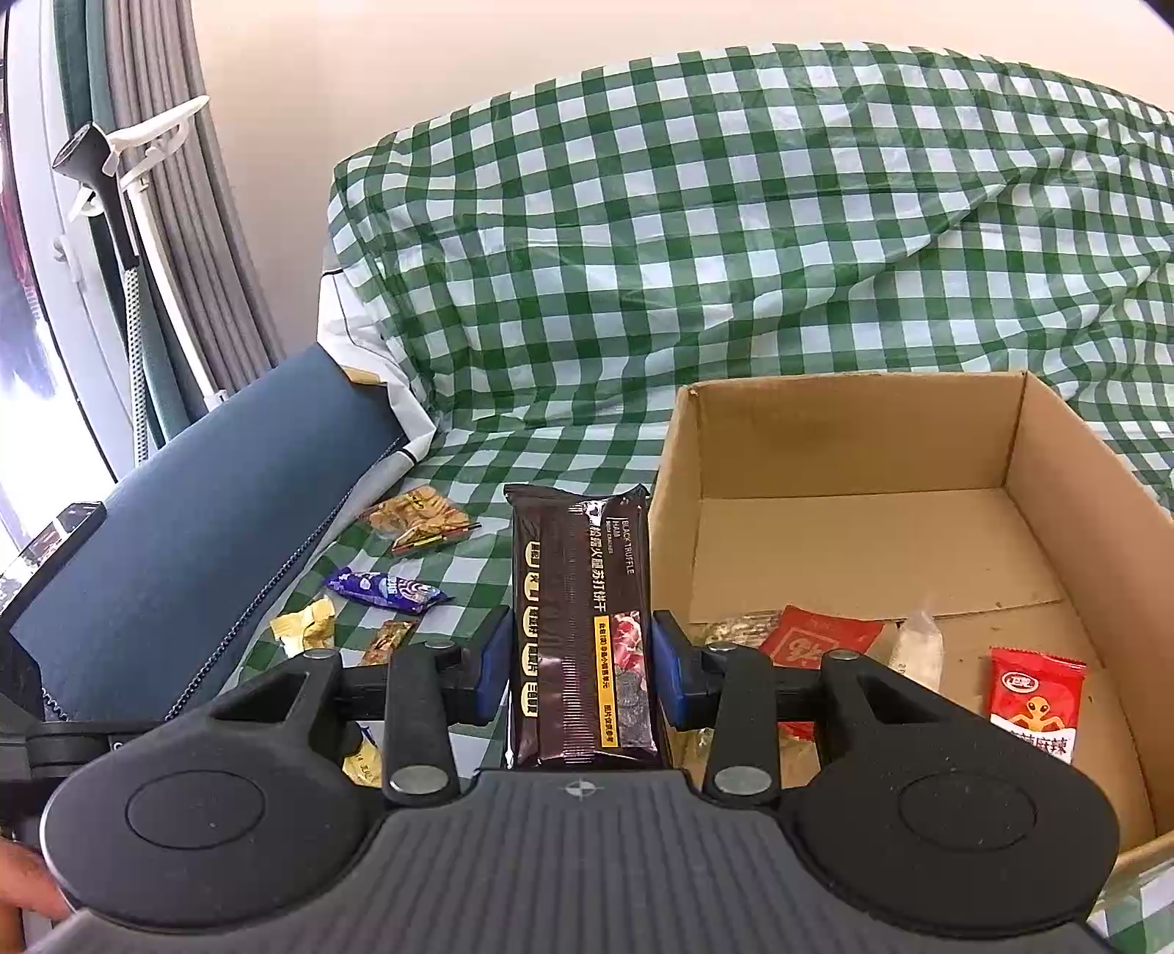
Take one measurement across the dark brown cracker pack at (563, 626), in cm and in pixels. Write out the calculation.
Physical size ~ 2.8 cm
Edges: (516, 627), (650, 626)
Apparent size = sqrt((650 - 516)**2 + (627 - 626)**2) = 134 px
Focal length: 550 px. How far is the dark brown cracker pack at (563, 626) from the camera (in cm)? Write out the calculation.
Distance from the camera = focal length * physical size / apparent size = 550 * 2.8 / 134 = 11.5 cm
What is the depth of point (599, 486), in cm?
51.9
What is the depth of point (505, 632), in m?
0.12
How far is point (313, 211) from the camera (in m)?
0.82
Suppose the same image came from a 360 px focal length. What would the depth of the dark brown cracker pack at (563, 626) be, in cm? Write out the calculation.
Distance from the camera = focal length * physical size / apparent size = 360 * 2.8 / 134 = 7.5 cm
